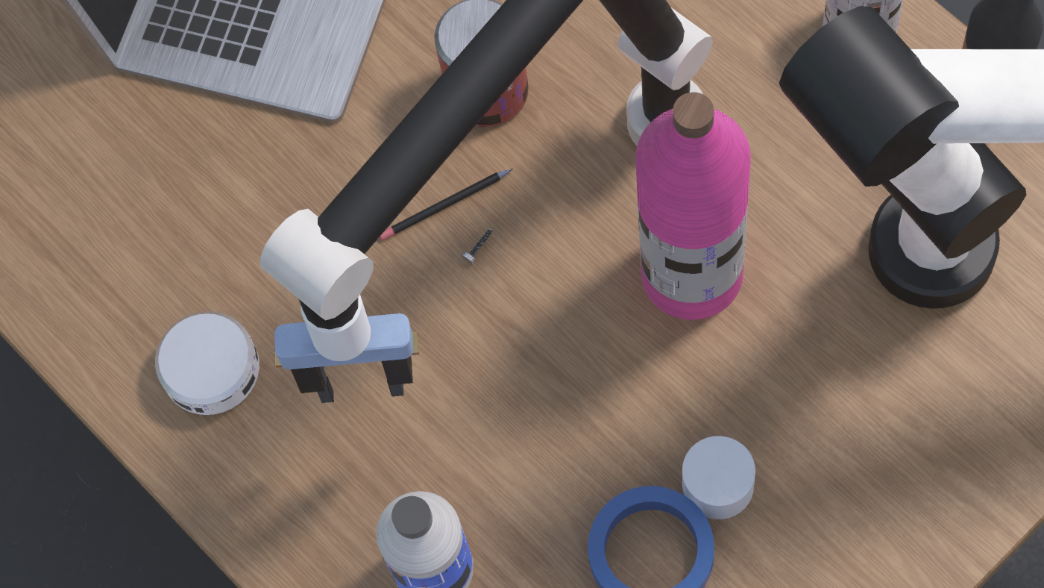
How far off is the bottle at (424, 542) from the cylinder at (719, 477), in metres? Digits only. Answer: 0.26
Camera-to-bolt at (476, 248) range, in metres? Digits only. Answer: 1.88
Give me the range from the camera to the bottle at (424, 542). Measure in metres. Digits only. Answer: 1.65
quick check: the spot at (623, 518) or the spot at (30, 397) closer to cam? Answer: spot at (623, 518)
How far from the camera would you say the cylinder at (719, 477) is, in metres? Digits only. Answer: 1.75
